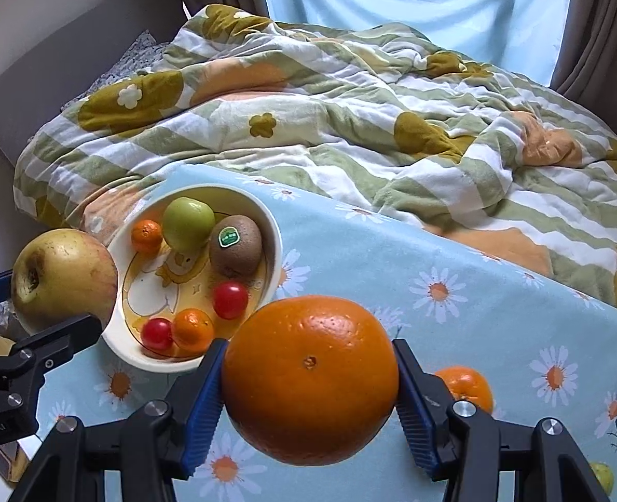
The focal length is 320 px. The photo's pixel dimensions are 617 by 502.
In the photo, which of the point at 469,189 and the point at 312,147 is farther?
the point at 312,147

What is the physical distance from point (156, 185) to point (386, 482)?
2.356 feet

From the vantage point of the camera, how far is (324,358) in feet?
0.283

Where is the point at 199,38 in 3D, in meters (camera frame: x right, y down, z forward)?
(-0.365, -0.722, 0.856)

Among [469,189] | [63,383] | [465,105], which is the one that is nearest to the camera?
[63,383]

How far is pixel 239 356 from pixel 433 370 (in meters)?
0.202

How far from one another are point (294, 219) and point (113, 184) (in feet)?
2.029

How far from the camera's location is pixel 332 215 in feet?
1.098

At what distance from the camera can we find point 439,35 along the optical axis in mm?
1042

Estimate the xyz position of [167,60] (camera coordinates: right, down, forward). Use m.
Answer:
(-0.461, -0.635, 0.845)

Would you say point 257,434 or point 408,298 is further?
point 408,298

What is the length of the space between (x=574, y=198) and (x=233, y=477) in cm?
81.8

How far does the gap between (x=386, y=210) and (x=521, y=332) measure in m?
0.298

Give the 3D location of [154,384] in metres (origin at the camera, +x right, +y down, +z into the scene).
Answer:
(-0.143, 0.122, 0.252)

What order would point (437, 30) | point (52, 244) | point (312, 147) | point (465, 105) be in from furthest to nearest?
1. point (437, 30)
2. point (465, 105)
3. point (312, 147)
4. point (52, 244)

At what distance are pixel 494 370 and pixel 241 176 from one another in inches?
14.27

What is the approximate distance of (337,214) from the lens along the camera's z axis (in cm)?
33.6

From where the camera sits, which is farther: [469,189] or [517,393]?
[469,189]

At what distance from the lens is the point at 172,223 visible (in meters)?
0.285

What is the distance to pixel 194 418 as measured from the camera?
7.0 centimetres

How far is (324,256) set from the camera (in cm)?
30.7

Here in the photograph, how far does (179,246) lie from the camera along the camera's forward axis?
291mm

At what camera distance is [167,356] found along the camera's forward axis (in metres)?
0.253
